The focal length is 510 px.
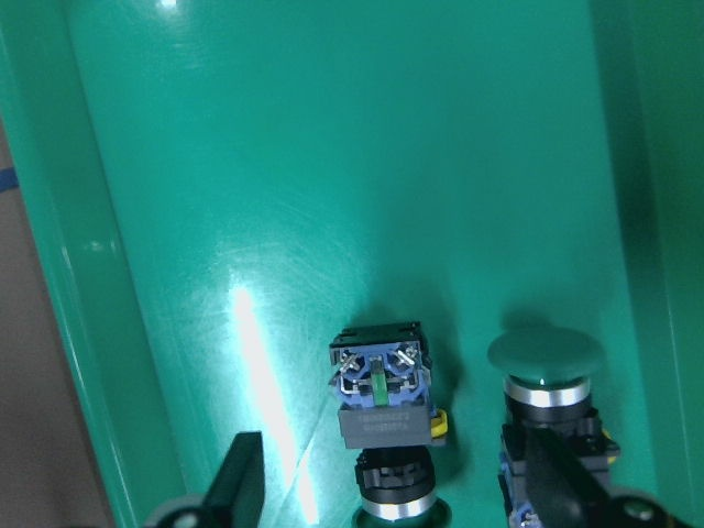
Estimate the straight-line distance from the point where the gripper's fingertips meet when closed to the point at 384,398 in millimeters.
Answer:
21

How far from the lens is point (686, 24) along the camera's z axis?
16.1 centimetres

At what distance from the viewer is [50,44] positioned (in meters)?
0.199

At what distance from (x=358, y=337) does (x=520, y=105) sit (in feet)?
0.336

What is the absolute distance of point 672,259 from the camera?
180 mm

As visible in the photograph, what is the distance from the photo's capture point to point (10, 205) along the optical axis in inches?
8.76

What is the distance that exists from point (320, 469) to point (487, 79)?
170 mm

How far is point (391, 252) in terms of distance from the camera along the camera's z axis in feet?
0.652

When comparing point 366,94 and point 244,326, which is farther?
point 244,326

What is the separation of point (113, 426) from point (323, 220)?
120mm

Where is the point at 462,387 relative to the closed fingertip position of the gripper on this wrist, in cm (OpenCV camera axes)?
(3.1, -0.9, 4.2)

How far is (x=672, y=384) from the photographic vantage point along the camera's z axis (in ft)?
0.621

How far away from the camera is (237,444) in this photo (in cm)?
14.0

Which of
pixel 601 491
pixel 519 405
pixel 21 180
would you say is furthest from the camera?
pixel 21 180

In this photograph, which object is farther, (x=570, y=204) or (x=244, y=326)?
(x=244, y=326)

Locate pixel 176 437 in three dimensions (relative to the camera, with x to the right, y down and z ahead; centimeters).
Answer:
(-7.9, 7.7, 22.7)

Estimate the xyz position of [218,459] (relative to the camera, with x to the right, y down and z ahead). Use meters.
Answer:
(-0.060, 0.086, 0.226)

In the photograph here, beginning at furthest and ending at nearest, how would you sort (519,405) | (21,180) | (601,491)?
1. (21,180)
2. (519,405)
3. (601,491)

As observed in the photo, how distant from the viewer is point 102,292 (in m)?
0.208

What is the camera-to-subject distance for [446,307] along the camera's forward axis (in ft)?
0.652

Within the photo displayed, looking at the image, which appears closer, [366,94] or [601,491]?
[601,491]

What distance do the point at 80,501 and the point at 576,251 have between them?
0.249 m

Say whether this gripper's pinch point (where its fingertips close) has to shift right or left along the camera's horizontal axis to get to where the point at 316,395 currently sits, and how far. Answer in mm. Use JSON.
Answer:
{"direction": "left", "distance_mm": 28}

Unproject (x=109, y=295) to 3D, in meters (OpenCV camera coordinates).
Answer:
(-0.101, 0.013, 0.210)

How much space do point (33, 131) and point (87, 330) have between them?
7.8 centimetres

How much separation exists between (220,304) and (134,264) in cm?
4.1

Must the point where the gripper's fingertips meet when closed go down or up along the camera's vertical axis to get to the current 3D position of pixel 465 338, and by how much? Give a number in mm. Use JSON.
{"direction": "up", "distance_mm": 29}
